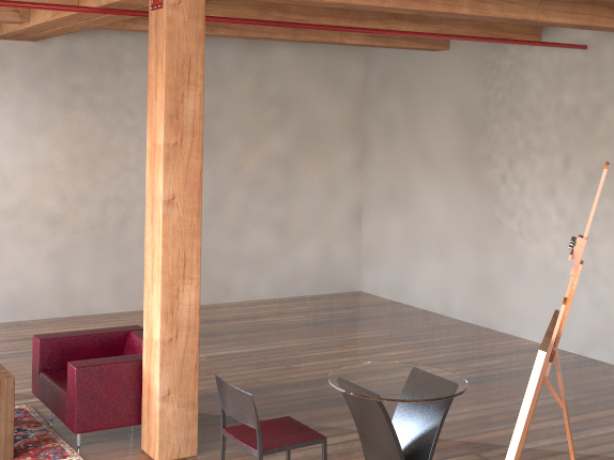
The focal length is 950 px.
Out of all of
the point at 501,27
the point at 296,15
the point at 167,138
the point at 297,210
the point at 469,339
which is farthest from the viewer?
the point at 297,210

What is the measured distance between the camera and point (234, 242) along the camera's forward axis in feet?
38.7

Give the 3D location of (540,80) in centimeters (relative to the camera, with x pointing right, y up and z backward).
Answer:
(243, 155, -984)

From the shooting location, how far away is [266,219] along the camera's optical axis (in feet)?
39.4

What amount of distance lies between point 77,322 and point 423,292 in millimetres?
4118

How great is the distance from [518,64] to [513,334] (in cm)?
289

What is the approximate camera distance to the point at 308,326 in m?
10.6

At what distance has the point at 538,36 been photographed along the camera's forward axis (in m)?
9.75

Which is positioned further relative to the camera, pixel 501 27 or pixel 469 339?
pixel 469 339

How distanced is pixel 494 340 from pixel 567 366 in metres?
1.09

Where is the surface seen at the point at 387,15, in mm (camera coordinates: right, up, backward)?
(759, 2002, -8742)

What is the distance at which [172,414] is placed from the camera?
641 centimetres

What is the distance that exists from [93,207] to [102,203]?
107 millimetres

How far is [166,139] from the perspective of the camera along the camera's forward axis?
6162 millimetres

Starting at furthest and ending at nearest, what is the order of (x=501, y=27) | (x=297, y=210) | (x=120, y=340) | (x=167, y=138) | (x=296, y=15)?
(x=297, y=210) > (x=501, y=27) > (x=296, y=15) > (x=120, y=340) > (x=167, y=138)

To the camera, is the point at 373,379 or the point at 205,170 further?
the point at 205,170

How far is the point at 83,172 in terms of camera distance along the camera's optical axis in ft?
35.1

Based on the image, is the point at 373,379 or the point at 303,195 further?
the point at 303,195

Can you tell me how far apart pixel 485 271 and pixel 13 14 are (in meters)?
5.74

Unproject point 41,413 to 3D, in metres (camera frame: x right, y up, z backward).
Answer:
(-2.02, -1.39, -7.35)

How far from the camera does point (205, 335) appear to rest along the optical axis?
396 inches

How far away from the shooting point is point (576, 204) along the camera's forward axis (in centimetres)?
954

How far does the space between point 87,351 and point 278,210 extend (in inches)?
199
